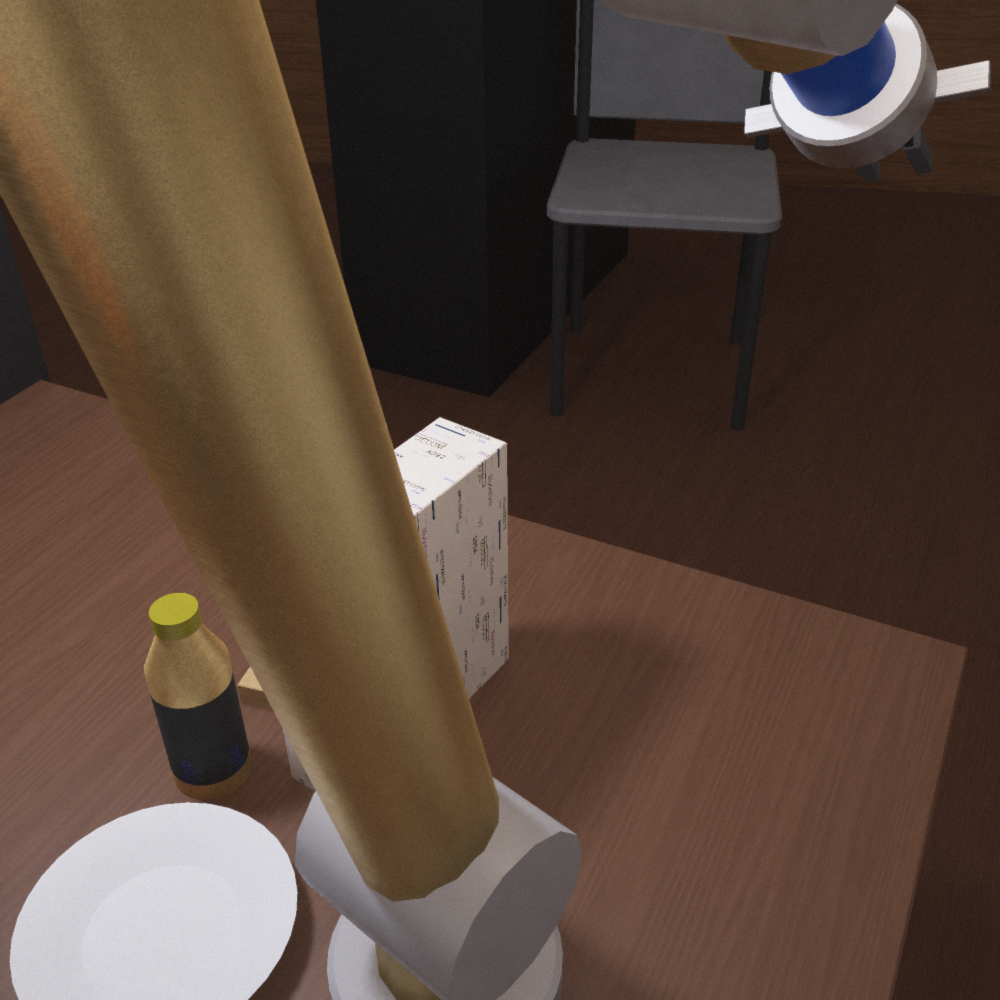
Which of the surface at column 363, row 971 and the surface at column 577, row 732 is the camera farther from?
the surface at column 577, row 732
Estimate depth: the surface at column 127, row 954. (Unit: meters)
0.66 m
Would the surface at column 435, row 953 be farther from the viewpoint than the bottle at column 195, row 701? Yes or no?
no
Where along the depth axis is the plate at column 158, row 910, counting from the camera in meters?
0.68 m
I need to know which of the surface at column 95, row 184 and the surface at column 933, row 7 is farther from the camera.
the surface at column 933, row 7
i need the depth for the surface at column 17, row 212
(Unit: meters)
0.27 m
